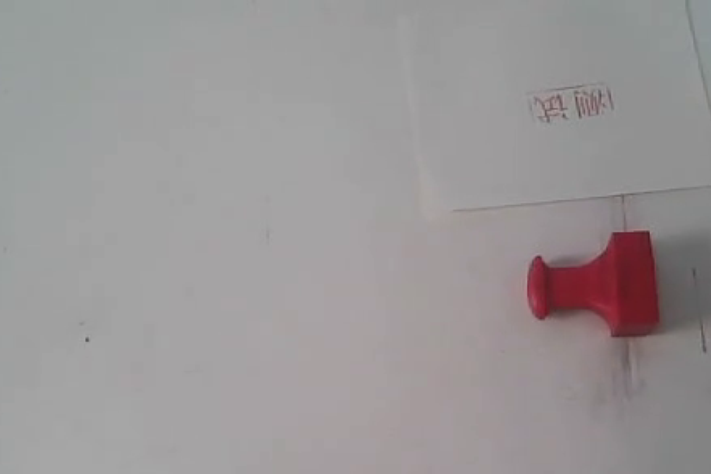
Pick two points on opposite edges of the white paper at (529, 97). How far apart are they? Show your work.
Real size ≈ 14.1 cm
Edges: (412, 109), (702, 81)
Size in pixels = √((702 − 412)² + (109 − 81)²) = 291 px
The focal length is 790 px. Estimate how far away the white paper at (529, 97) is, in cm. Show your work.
Depth = focal length × real size ÷ size in pixels = 790 × 14.1 ÷ 291 = 38.3 cm
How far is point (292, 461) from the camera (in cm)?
33.2
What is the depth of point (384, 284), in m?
0.355
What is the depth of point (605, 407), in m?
0.342
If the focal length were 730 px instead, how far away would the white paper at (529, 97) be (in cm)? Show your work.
Depth = focal length × real size ÷ size in pixels = 730 × 14.1 ÷ 291 = 35.4 cm
